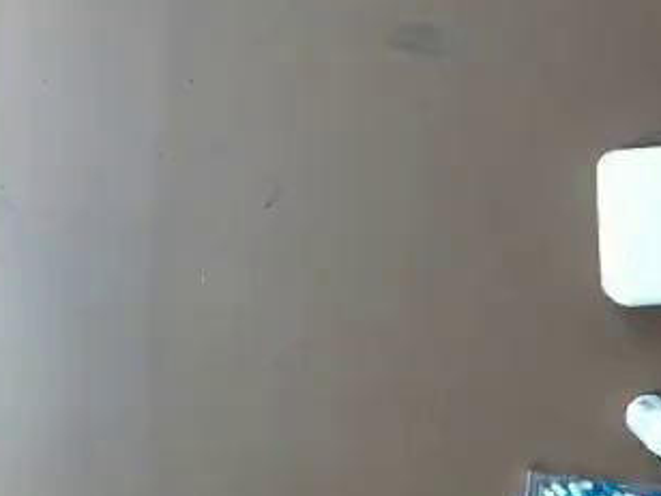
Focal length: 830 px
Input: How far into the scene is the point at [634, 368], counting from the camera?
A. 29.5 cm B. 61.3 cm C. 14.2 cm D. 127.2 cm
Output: B
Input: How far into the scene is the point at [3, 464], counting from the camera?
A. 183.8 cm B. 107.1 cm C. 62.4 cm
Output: C
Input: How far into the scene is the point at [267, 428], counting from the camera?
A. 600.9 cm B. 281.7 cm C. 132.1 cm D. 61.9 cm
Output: D
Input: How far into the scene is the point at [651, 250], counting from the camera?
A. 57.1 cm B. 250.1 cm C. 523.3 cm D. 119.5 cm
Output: A
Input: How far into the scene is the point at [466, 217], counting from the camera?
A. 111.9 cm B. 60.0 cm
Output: B
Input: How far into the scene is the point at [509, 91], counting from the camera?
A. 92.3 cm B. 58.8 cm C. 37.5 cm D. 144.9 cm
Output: B
